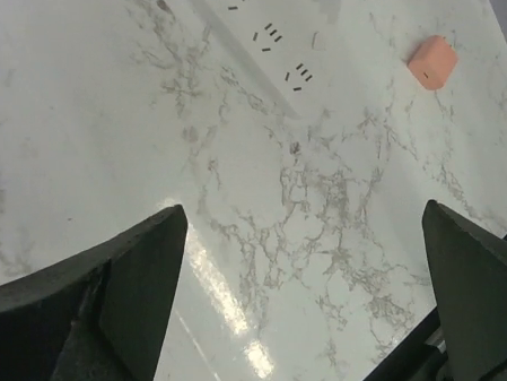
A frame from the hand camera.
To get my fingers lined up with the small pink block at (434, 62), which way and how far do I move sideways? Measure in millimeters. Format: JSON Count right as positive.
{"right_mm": 137}

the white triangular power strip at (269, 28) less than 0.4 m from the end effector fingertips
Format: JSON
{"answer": true}

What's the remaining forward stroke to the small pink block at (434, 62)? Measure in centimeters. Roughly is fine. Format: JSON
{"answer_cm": 30}

